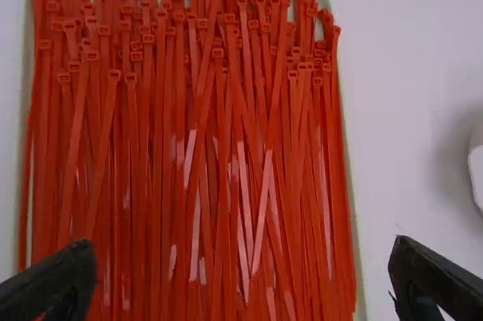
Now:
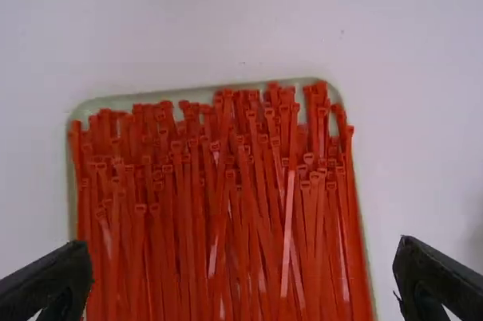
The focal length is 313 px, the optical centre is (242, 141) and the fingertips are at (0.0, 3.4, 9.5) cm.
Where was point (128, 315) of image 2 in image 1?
[87, 197]
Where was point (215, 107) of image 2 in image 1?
out of view
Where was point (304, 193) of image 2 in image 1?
[291, 82]
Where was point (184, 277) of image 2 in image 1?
[156, 160]
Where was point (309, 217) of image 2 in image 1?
[294, 107]
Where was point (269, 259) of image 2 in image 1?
[252, 147]
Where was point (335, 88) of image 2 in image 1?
out of view
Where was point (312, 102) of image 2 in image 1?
[301, 2]
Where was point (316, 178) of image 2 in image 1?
[303, 69]
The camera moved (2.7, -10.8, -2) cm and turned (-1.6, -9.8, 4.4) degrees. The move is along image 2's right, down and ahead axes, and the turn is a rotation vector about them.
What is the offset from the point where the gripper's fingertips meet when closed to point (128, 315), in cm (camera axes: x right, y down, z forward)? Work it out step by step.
Same point in image 1: (87, 197)
Lens distortion: small
Without the rotation = (87, 197) rotated by (1.6, 9.8, -4.4) degrees = (154, 194)
Shift in y = 194 - 315 = -121 px
Pixels from centre = 194 - 141 = 53 px
Depth = (focal length · move down - pixels from centre · move ahead) / shift = (313 · (-10.8) - 53 · (-2)) / (-121) = (-3380.4 - (-106)) / (-121) = -3274.4 / (-121) = 27.1 cm
Right of the camera ≈ -10.0 cm
Down from the camera ≈ 15.3 cm
From the fingertips = (right, down, depth) - fingertips = (-10.0, 15.3, 27.1) - (0.0, 3.4, 9.5) = (-10.0, 11.9, 17.6) cm
If I closed now, would that point be between the fingertips? no
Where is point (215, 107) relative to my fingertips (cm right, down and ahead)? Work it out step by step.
Same point in image 1: out of view, so can't triangulate
Estimated depth ≈ 28.9 cm
Right of the camera = (x - centre x) · depth / focal length = (215 - 242) · 28.9 / 313 = -2.5 cm
Down from the camera = (y - centre y) · depth / focal length = (107 - 141) · 28.9 / 313 = -3.1 cm
From the fingertips = (right, down, depth) - fingertips = (-2.5, -3.1, 28.9) - (0.0, 3.4, 9.5) = (-2.5, -6.5, 19.4) cm
If I closed now, would that point be between the fingertips? no
